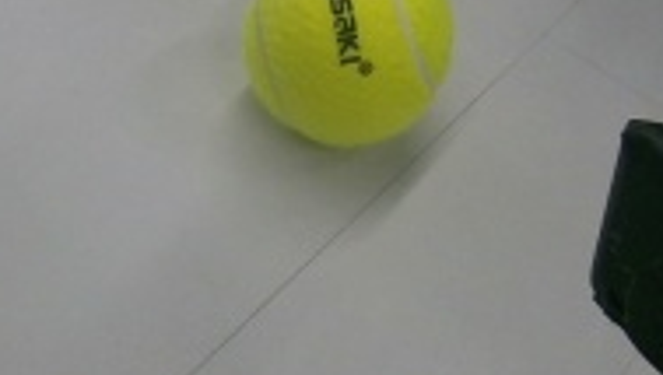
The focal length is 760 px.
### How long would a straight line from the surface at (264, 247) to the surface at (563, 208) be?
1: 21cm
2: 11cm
2

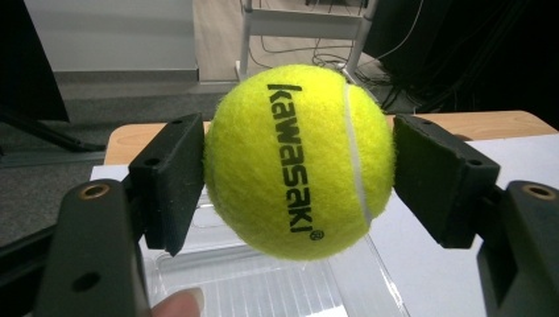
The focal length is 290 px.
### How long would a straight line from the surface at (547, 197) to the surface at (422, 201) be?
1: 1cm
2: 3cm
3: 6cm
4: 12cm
2

